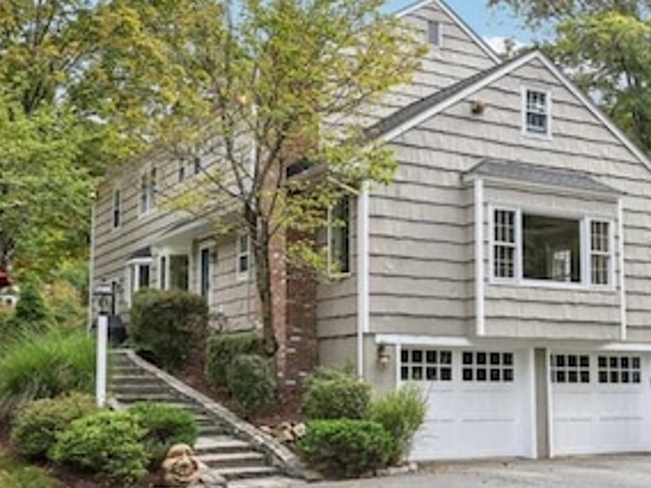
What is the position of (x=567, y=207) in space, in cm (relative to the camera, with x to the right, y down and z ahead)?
(404, -61, 1618)

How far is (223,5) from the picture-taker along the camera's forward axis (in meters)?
14.6

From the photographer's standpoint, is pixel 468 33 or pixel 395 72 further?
pixel 468 33

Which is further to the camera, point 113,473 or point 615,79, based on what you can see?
point 615,79

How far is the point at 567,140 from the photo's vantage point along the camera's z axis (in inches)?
678

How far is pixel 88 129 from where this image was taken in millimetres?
27658

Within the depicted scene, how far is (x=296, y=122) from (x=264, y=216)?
1619 mm

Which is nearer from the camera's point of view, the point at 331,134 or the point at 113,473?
the point at 113,473

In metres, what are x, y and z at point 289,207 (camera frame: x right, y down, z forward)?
(-0.50, -0.55, 14.83)

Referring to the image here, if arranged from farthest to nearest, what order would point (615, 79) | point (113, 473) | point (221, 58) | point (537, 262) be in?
point (615, 79)
point (537, 262)
point (221, 58)
point (113, 473)

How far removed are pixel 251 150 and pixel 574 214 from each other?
5470mm

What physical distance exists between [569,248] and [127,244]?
1101 centimetres

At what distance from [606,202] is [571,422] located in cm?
382

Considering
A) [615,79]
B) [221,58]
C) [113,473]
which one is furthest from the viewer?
[615,79]

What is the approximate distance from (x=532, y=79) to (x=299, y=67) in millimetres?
4862

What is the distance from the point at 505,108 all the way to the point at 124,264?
36.8 ft

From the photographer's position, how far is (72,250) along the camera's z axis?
100 feet

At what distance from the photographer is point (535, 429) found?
53.2 feet

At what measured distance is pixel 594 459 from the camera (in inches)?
615

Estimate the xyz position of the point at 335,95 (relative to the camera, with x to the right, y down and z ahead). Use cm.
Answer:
(17, -227, 1509)

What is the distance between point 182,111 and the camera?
15191 mm

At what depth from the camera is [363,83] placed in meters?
14.8

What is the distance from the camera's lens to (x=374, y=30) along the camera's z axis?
1474cm
